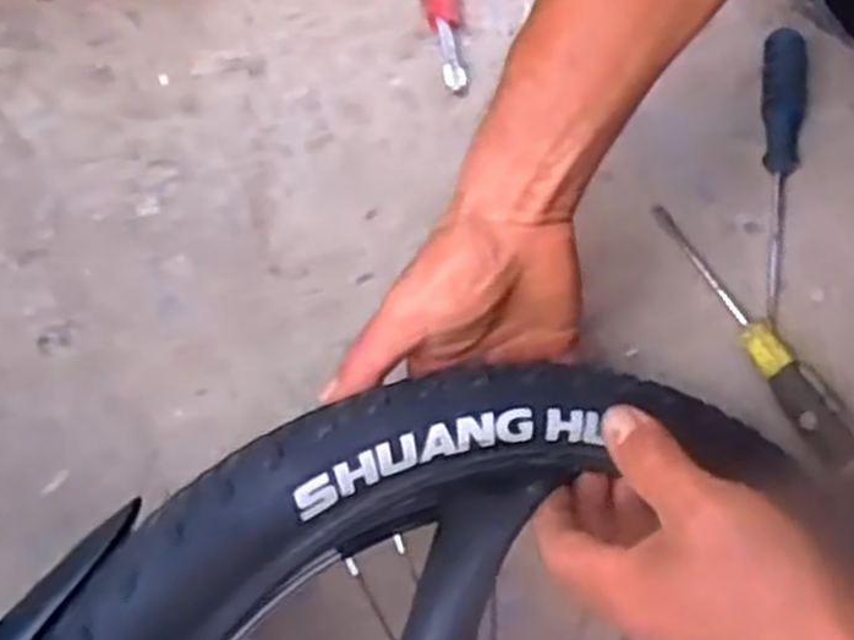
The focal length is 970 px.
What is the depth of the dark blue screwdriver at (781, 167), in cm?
61.7
